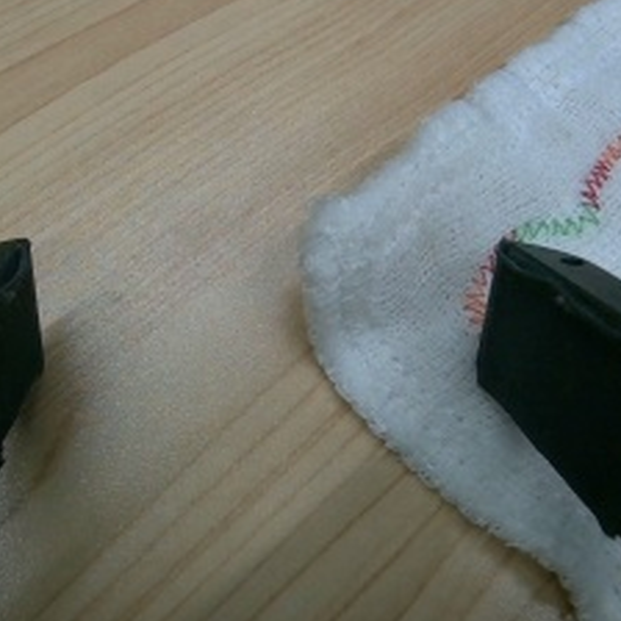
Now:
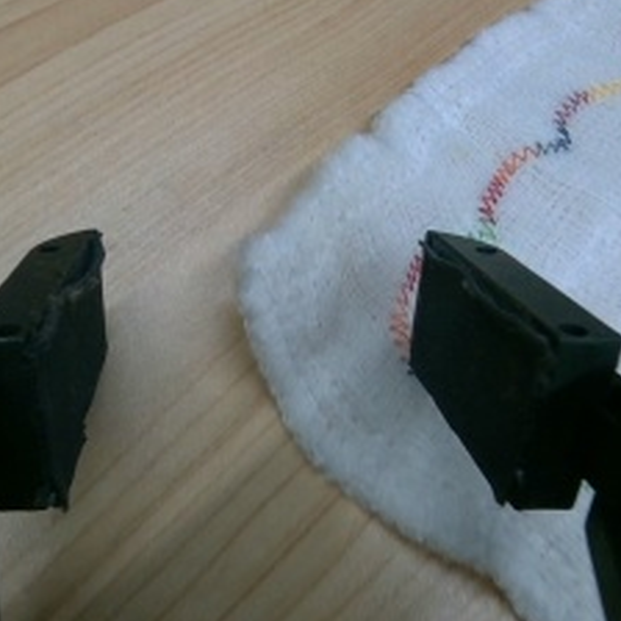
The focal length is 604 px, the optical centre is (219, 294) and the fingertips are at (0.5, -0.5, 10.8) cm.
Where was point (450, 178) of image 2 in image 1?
[551, 158]
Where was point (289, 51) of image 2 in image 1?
[319, 76]
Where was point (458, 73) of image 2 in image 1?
[556, 52]
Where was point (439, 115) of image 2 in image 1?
[535, 94]
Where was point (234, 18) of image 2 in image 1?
[262, 40]
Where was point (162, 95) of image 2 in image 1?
[178, 130]
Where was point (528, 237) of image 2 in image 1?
out of view
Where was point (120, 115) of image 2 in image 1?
[133, 153]
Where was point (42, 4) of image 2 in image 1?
[58, 37]
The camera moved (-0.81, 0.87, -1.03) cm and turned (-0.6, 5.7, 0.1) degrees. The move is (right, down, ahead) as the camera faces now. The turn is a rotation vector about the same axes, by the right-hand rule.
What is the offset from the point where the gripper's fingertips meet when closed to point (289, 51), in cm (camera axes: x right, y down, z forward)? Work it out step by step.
Same point in image 1: (319, 76)
Lens distortion: small
Without the rotation = (319, 76) rotated by (0.6, -5.7, -0.1) degrees = (258, 71)
Disparity in x = 258 - 289 = -31 px
Pixels from centre = 258 - 219 = 39 px
Depth = (focal length × move right - pixels from centre × move ahead) / disparity = (604 × (-0.81) - 39 × (-1.03)) / (-31) = (-489.24 - (-40.17)) / (-31) = -449.07 / (-31) = 14.5 cm
Right of the camera = (x - centre x) × depth / focal length = (289 - 219) × 14.5 / 604 = 1.7 cm
Down from the camera = (y - centre y) × depth / focal length = (51 - 294) × 14.5 / 604 = -5.8 cm
From the fingertips = (right, down, depth) - fingertips = (1.7, -5.8, 14.5) - (0.5, -0.5, 10.8) = (1.2, -5.3, 3.7) cm
Between the fingers? no
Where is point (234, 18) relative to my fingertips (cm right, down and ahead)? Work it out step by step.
Same point in image 1: (262, 40)
Lens distortion: small
Without the rotation = (262, 40) rotated by (0.6, -5.7, -0.1) degrees = (201, 33)
Disparity in x = 201 - 234 = -33 px
Pixels from centre = 201 - 219 = -18 px
Depth = (focal length × move right - pixels from centre × move ahead) / disparity = (604 × (-0.81) - (-18) × (-1.03)) / (-33) = (-489.24 - 18.54) / (-33) = -507.78 / (-33) = 15.4 cm
Right of the camera = (x - centre x) × depth / focal length = (234 - 219) × 15.4 / 604 = 0.4 cm
Down from the camera = (y - centre y) × depth / focal length = (18 - 294) × 15.4 / 604 = -7.0 cm
From the fingertips = (right, down, depth) - fingertips = (0.4, -7.0, 15.4) - (0.5, -0.5, 10.8) = (-0.1, -6.5, 4.6) cm
Between the fingers? no
